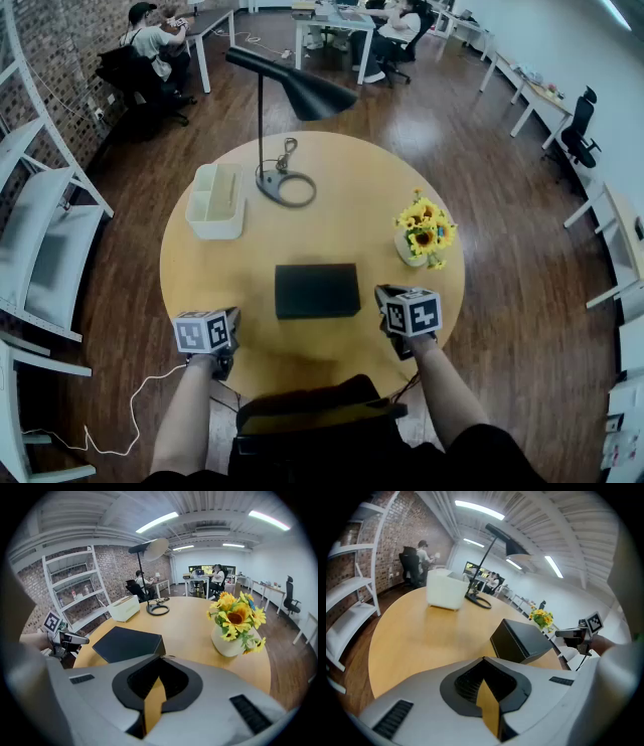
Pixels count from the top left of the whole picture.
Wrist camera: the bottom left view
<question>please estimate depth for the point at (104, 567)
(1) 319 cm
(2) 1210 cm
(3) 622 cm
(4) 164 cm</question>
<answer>(4)</answer>
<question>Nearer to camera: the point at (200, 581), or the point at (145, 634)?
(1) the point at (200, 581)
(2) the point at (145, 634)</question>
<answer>(2)</answer>
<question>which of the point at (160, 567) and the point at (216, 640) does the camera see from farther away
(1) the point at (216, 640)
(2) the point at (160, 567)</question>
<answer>(2)</answer>
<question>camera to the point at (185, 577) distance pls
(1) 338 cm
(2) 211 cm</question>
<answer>(2)</answer>
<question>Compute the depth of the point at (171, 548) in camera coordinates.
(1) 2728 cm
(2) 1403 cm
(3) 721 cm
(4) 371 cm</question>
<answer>(4)</answer>
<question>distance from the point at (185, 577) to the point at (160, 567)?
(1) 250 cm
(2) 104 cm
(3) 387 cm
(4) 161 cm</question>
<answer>(1)</answer>
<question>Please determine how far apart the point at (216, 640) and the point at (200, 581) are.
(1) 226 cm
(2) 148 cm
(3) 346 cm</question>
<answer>(3)</answer>
